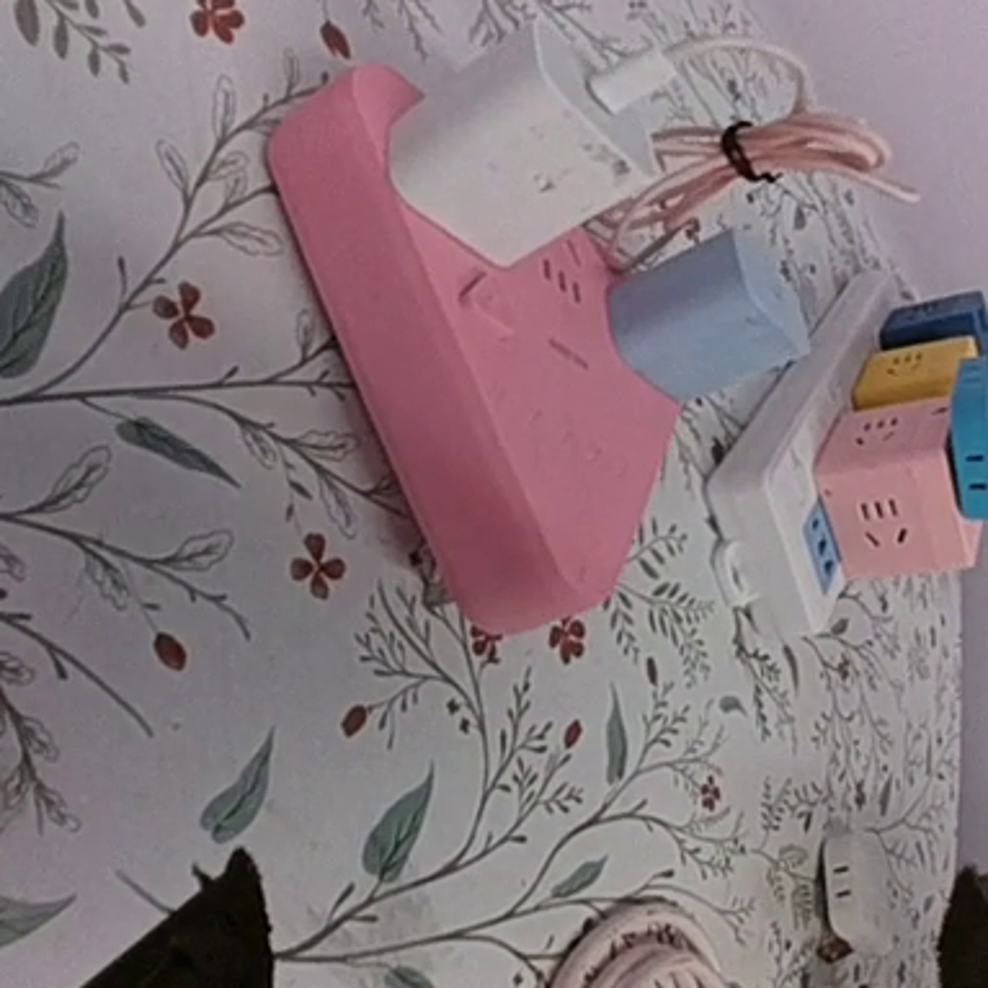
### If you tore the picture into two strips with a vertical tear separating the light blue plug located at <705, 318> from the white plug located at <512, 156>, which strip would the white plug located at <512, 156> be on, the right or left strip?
left

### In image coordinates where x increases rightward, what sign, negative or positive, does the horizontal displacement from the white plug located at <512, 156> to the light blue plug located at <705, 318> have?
positive

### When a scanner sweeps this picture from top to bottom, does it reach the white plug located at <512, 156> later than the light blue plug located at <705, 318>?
no

